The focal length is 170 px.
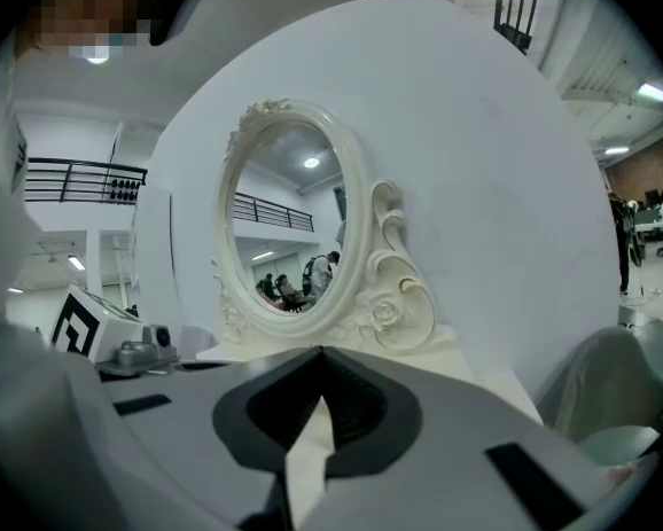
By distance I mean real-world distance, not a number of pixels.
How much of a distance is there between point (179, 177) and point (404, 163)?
1.382 meters

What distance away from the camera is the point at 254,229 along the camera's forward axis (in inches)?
20.37

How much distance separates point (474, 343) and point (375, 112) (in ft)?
1.719

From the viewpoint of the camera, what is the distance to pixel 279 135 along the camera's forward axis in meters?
0.426

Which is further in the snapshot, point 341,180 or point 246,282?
point 246,282

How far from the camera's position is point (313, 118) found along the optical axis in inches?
13.18

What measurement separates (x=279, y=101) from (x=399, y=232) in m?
0.483

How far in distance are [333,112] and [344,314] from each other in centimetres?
45.2

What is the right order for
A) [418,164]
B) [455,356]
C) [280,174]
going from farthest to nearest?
[280,174]
[418,164]
[455,356]

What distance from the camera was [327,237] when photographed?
1.273 feet

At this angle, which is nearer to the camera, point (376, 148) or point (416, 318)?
point (416, 318)

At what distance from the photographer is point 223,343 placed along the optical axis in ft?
1.821

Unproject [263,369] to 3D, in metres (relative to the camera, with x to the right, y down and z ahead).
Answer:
(-0.032, 0.049, 0.071)

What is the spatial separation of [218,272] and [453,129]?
0.750 metres

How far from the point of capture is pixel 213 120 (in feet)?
2.069

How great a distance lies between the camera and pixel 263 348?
1.504 feet

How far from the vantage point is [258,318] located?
448 millimetres

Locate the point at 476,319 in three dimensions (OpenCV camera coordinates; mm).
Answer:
(269, 101, 262)

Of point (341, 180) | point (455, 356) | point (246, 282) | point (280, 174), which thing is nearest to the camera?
point (455, 356)

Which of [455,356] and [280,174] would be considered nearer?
[455,356]

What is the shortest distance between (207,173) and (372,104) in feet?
2.501

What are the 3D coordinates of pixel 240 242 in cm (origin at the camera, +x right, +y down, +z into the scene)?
(-31.2, -7.8, 54.6)

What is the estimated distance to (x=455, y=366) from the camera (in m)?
0.218
